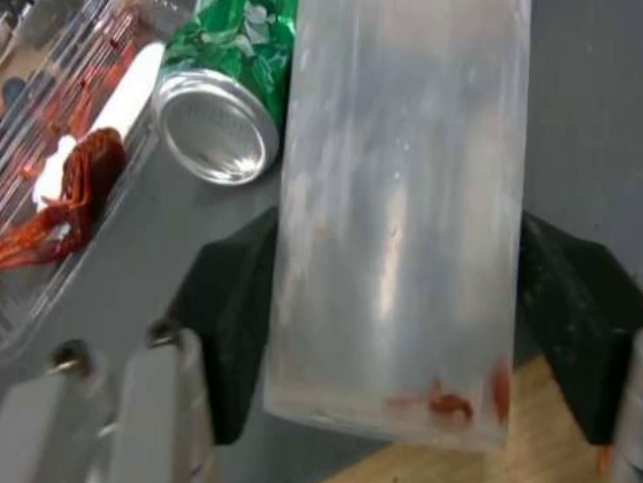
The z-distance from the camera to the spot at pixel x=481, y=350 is 0.10 m.
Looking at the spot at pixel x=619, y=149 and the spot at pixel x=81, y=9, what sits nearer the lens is the spot at pixel x=619, y=149.
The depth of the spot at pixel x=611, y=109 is 0.13 m.
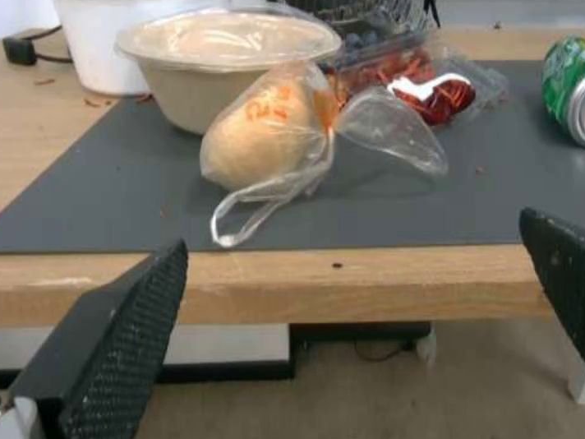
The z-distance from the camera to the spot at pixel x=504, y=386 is 1.13 m.
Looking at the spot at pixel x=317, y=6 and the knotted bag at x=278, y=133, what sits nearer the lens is the knotted bag at x=278, y=133.
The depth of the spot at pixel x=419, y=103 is 0.39 m.
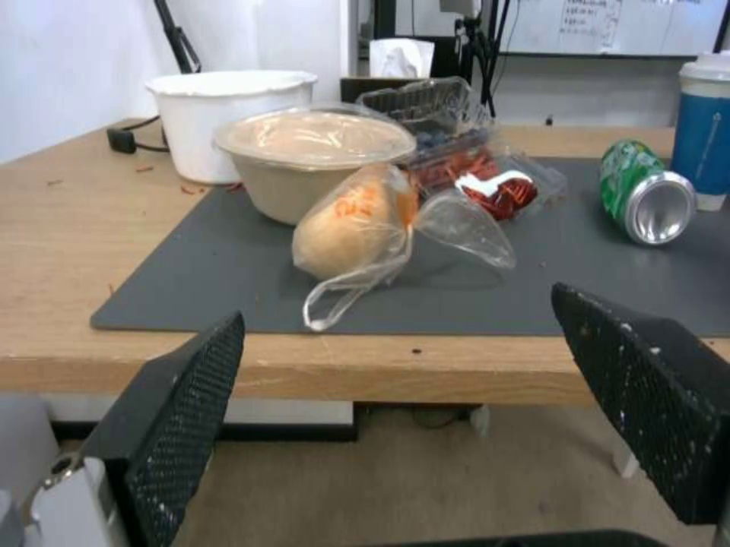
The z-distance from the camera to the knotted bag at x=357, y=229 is 0.27 m.
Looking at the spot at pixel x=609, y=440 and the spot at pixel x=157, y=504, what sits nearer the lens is the spot at pixel x=157, y=504.
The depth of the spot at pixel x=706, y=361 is 0.08 m.
